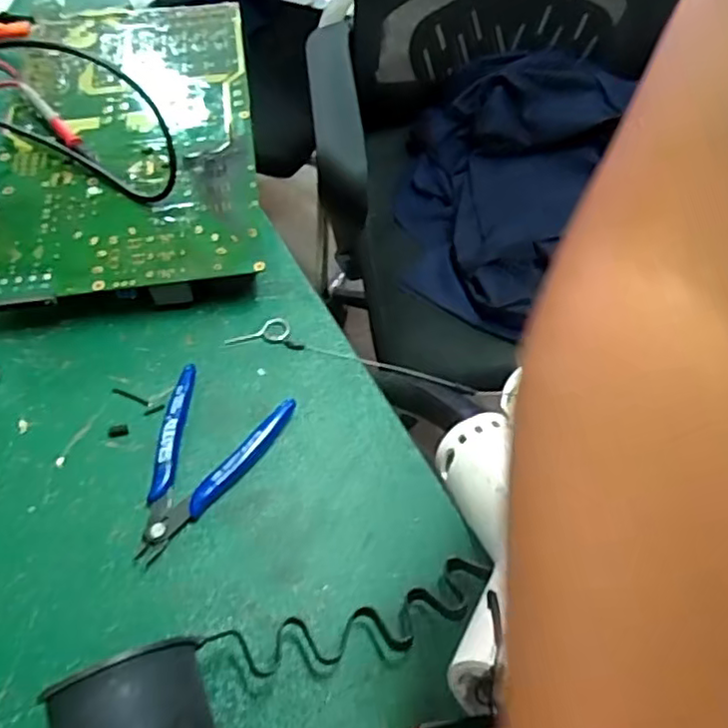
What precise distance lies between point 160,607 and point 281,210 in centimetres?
137.3

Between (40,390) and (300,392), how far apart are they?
6.81 inches

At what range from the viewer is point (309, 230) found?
5.528 feet

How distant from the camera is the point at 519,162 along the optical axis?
2.919 ft

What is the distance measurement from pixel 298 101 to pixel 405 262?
0.40 metres

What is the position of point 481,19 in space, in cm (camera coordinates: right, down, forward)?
(16.8, -49.3, 91.9)

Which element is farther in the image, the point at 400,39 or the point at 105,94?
the point at 400,39

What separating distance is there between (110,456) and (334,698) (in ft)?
0.63

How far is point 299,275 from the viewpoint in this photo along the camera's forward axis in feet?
1.60

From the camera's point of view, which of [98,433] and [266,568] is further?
[98,433]

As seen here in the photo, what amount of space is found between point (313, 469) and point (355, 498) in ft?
0.10

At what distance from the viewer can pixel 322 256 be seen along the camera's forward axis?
1.39 metres

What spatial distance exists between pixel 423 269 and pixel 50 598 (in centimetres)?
62.9

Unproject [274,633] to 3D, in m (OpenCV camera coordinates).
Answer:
(-0.048, 0.143, 0.357)

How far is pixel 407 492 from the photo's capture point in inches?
15.90

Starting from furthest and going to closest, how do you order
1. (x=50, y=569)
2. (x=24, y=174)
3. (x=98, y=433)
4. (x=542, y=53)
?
1. (x=542, y=53)
2. (x=24, y=174)
3. (x=98, y=433)
4. (x=50, y=569)

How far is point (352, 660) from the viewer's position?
35.3 cm

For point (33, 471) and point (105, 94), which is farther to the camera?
point (105, 94)

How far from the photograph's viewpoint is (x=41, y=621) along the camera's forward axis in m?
0.35

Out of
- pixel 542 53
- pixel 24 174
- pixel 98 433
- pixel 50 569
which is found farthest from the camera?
pixel 542 53

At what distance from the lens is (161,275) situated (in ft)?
1.44

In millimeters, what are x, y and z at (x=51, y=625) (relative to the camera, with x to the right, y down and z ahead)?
(-167, 139, 354)

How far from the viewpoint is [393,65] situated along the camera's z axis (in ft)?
3.31
